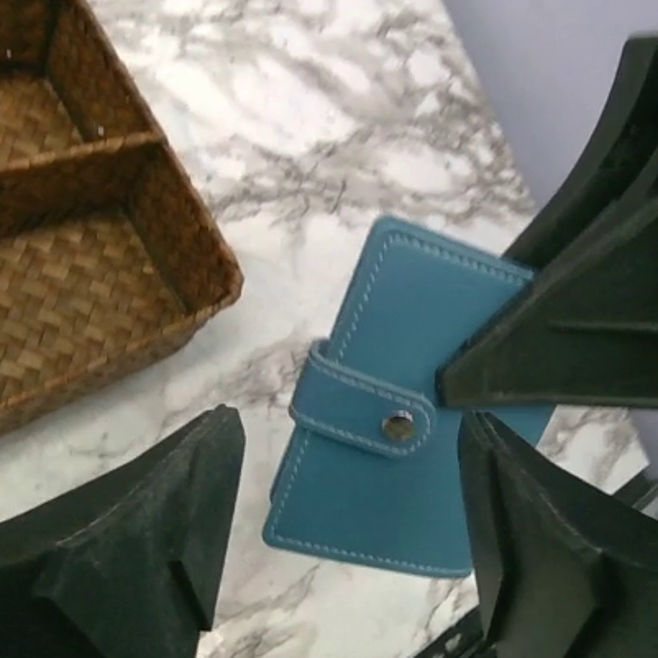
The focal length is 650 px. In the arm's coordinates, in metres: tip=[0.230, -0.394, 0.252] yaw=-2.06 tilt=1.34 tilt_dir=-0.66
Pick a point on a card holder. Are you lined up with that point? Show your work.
Card holder: at (366, 484)
Going straight down, the gripper lands at: (92, 534)
Gap right in the image ≈ 0.032 m
Gap up in the image ≈ -0.003 m
Image right, in the arm's axes = (cos(yaw), sin(yaw)) = (cos(-2.06), sin(-2.06)) = (-0.470, -0.883)
Image up, in the arm's axes = (-sin(yaw), cos(yaw)) = (0.883, -0.470)
Move = gap right × image right + gap up × image up = 0.032 × (-0.470, -0.883) + (-0.003) × (0.883, -0.470) = (-0.018, -0.027) m
New position = tip + move = (0.230, -0.394) + (-0.018, -0.027) = (0.212, -0.421) m
Length of the move = √((-0.018)² + (-0.027)²) = 0.032 m
Lined up (within 0.02 m)? 0.032 ≥ 0.02, so no
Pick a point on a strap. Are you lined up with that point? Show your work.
Strap: at (366, 412)
Going straight down, the gripper lands at: (92, 534)
Gap right in the image ≈ 0.021 m
Gap up in the image ≈ 0.014 m
Image right, in the arm's axes = (cos(yaw), sin(yaw)) = (cos(-2.06), sin(-2.06)) = (-0.470, -0.883)
Image up, in the arm's axes = (-sin(yaw), cos(yaw)) = (0.883, -0.470)
Move = gap right × image right + gap up × image up = 0.021 × (-0.470, -0.883) + 0.014 × (0.883, -0.470) = (0.002, -0.025) m
New position = tip + move = (0.230, -0.394) + (0.002, -0.025) = (0.232, -0.419) m
Length of the move = √(0.002² + (-0.025)²) = 0.025 m
Lined up (within 0.02 m)? 0.025 ≥ 0.02, so no
